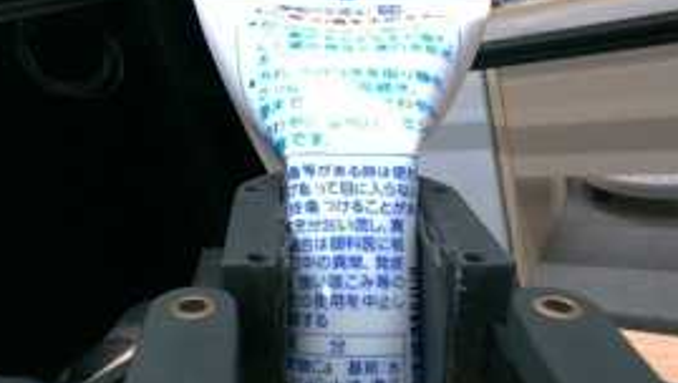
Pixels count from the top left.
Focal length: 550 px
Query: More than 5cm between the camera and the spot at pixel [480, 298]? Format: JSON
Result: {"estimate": true}
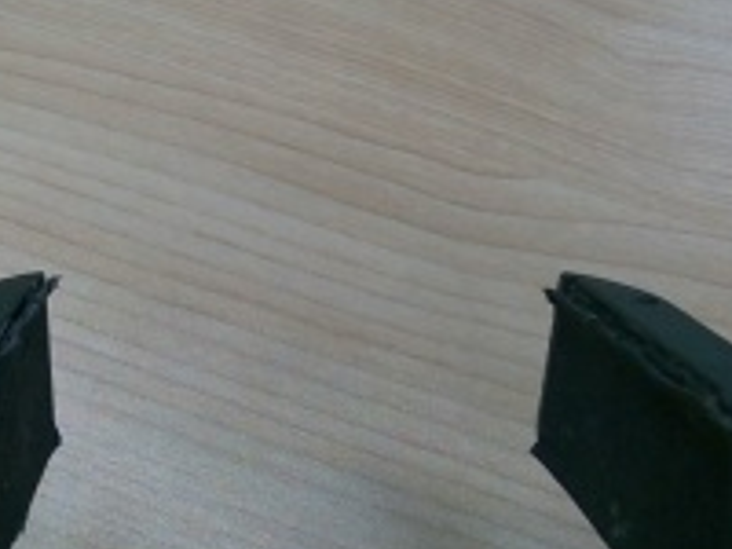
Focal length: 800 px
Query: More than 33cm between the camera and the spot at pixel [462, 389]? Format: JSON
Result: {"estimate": false}
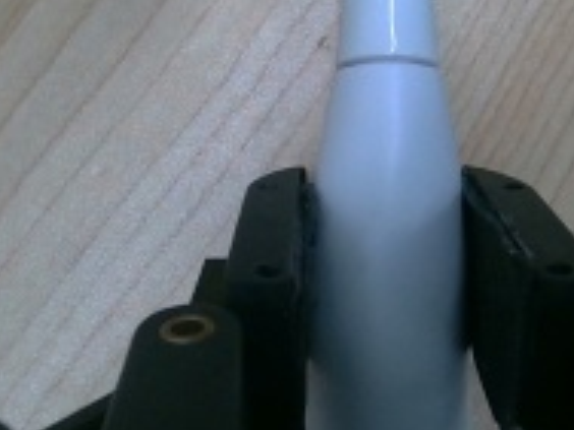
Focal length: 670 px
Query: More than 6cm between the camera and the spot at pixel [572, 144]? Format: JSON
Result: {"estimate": true}
